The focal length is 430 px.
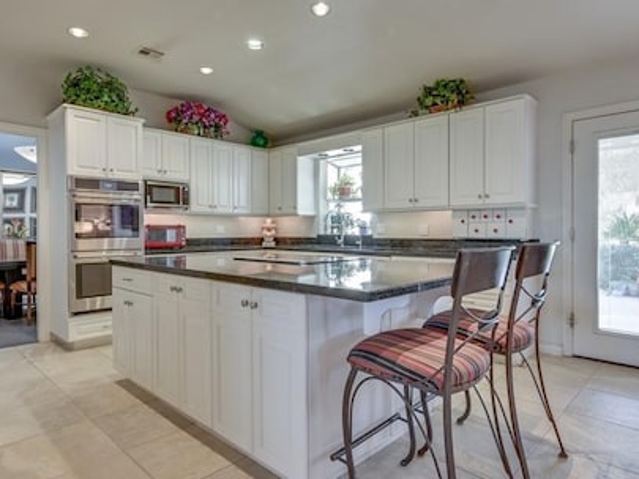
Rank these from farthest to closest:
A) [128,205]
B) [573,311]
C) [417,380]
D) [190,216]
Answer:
[190,216] > [128,205] > [573,311] > [417,380]

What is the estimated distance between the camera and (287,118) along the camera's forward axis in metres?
5.42

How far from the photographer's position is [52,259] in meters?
4.20

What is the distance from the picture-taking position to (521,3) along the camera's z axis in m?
2.88

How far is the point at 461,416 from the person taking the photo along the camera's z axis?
2469 mm

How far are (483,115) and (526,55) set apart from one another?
561mm

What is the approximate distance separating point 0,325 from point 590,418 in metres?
5.82

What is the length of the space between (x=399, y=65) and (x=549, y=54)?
1.22 metres

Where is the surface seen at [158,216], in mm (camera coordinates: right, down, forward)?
(-1897, -273, 5090)

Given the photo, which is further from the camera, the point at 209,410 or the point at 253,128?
the point at 253,128

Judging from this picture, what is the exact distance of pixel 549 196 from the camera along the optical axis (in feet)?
12.2

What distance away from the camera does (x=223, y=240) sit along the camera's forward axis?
566 centimetres

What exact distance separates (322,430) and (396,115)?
3.83m

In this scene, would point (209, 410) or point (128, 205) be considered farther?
point (128, 205)

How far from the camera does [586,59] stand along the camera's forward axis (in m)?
3.35

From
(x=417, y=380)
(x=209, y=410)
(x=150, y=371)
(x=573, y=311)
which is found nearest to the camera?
(x=417, y=380)

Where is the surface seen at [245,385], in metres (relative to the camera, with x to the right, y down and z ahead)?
(-0.34, 0.67, 1.98)

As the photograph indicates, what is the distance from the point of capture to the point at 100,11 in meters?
3.17

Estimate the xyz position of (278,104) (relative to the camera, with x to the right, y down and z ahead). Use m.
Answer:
(-0.49, -1.62, 5.11)

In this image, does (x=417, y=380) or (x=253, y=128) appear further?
(x=253, y=128)

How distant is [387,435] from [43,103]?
14.2 feet

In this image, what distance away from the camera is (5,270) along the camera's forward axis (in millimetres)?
5232

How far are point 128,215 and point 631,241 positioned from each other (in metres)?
4.45
